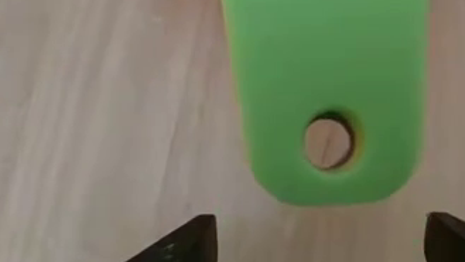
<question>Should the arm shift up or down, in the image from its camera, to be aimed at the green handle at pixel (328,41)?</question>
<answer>up</answer>
